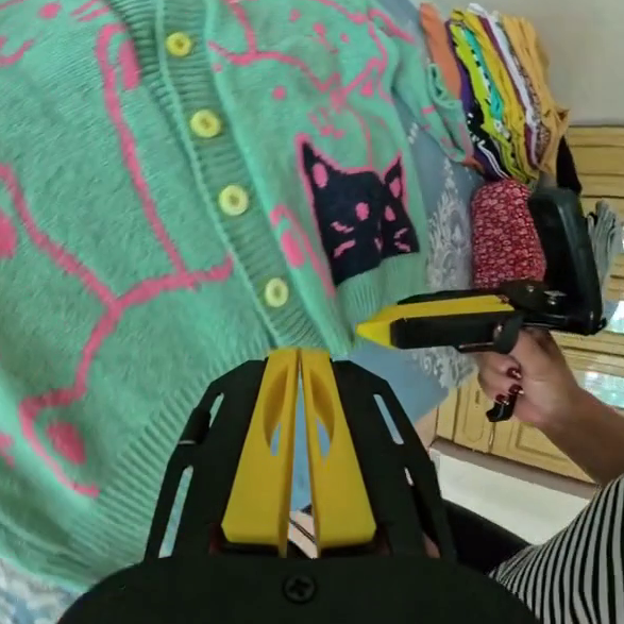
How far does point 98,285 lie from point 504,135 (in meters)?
0.818

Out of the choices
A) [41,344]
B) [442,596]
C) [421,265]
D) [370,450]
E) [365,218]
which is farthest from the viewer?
[421,265]

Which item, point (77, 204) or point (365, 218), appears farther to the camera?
point (365, 218)

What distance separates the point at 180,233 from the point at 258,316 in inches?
4.16

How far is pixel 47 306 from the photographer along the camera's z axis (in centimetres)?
17.0

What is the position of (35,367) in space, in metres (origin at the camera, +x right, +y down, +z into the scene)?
(-0.211, 0.032, 0.165)

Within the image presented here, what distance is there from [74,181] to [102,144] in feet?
0.129

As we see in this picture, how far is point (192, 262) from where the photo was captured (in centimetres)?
24.4

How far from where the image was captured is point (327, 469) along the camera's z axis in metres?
0.071

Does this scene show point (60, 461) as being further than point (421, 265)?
No

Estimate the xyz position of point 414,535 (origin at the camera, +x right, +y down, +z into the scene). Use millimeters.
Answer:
(24, 50, 54)

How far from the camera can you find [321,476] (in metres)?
0.069

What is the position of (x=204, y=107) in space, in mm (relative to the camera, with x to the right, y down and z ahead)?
(-96, -196, 238)

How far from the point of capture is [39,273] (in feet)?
0.542

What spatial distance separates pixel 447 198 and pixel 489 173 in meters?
0.278

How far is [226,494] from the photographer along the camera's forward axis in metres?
0.062

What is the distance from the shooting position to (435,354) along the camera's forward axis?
22.59 inches

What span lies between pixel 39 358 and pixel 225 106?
275mm

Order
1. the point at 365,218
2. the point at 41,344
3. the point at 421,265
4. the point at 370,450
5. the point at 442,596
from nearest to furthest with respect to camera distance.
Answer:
the point at 442,596 < the point at 370,450 < the point at 41,344 < the point at 365,218 < the point at 421,265

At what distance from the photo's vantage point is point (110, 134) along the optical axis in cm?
19.3

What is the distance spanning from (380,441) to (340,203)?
31.2cm

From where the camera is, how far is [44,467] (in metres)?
0.163

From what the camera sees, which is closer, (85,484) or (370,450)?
(370,450)
